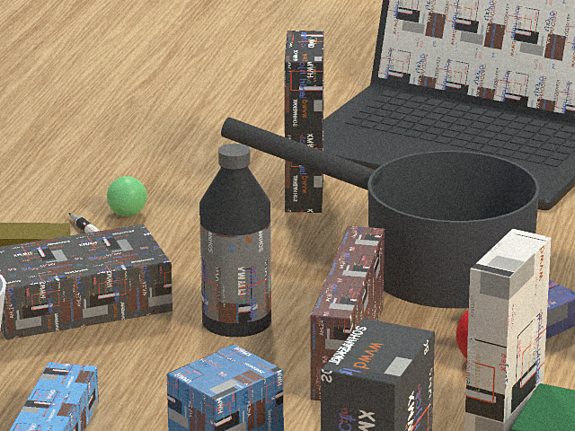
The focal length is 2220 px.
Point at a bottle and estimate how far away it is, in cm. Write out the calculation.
Location: (235, 249)
Opposite edges: (233, 144), (237, 337)
Size in the image = sqrt((237 - 233)**2 + (337 - 144)**2) = 193 px
Physical size ~ 18.8 cm
Depth = focal length * physical size / size in the image = 2220 * 18.8 / 193 = 216.2 cm
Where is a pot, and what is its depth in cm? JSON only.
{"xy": [424, 190], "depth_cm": 229.1}
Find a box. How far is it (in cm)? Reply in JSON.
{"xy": [506, 329], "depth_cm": 187.3}
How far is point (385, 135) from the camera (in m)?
2.525
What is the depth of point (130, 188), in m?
2.338
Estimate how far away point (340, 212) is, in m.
2.369
